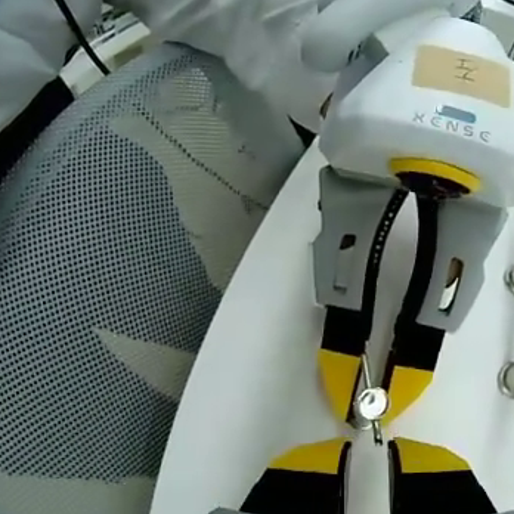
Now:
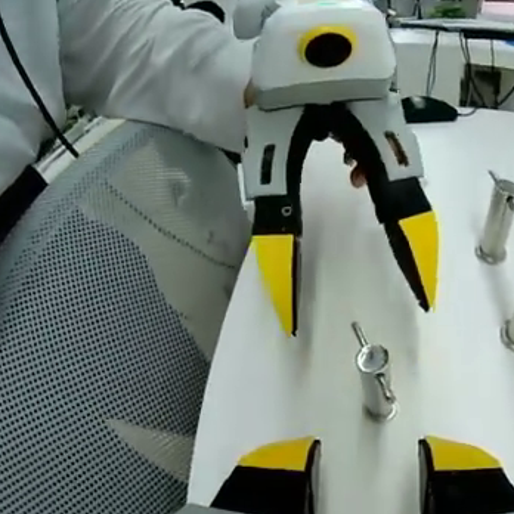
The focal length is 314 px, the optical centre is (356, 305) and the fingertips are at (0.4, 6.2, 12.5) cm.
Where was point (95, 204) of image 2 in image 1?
[121, 123]
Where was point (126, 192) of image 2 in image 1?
[157, 116]
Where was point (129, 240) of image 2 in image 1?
[153, 158]
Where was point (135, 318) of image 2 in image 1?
[146, 241]
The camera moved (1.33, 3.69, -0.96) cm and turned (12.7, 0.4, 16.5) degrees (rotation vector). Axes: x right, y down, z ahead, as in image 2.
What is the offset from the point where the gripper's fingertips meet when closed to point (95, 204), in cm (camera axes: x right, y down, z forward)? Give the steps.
In image 1: (121, 123)
Lens distortion: large, but it mostly cancels out here
With the camera's turn undone = (121, 123) rotated by (-12.7, -0.4, -16.5) degrees = (105, 272)
Parallax in y = 272 - 204 = 68 px
Pixels from centre = 272 - 305 = -33 px
Depth = (focal length * move down - pixels from centre * move ahead) / parallax = (314 * 3.69 - (-33) * (-0.96)) / 68 = (1158.66 - 31.68) / 68 = 1126.98 / 68 = 16.6 cm
Right of the camera ≈ -19.8 cm
Down from the camera ≈ -7.6 cm
Offset = (right, down, depth) - fingertips = (-19.8, -7.6, 16.6) - (0.4, 6.2, 12.5) = (-20.2, -13.8, 4.1) cm
Would the fingertips close on that exact spot? no
